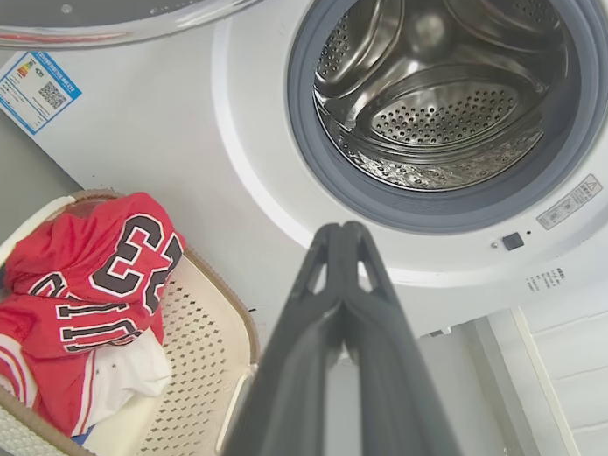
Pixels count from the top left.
Prompt: How much distance lies between the point at (590, 328) and the point at (485, 438), point to point in centimeters?
Response: 64.3

Prompt: what depth is the point at (523, 432) at
[centimeters]
Response: 172.0

Prompt: distance camera the point at (597, 248)
[centimeters]
Response: 48.5

Prompt: How far from the point at (504, 207) is the point at (523, 432) in centimeters?
Response: 164.3

